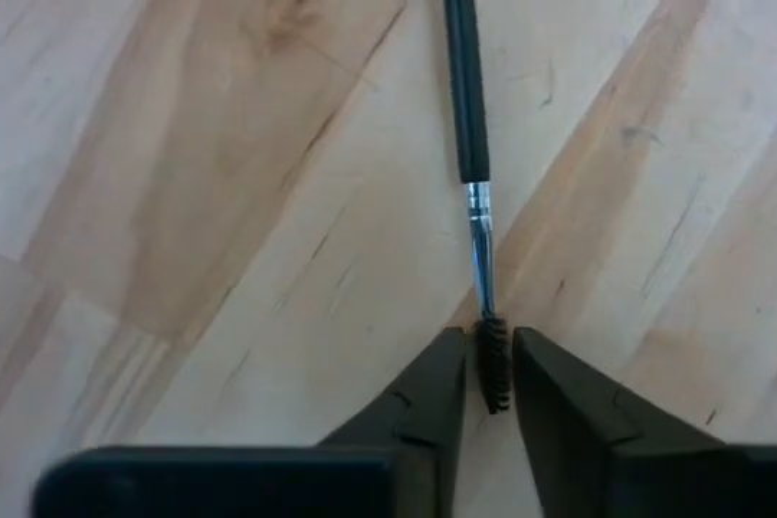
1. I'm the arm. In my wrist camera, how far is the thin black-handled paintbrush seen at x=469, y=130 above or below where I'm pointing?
Up 4.8 centimetres.
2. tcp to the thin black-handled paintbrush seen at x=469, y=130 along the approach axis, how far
0.7 centimetres.
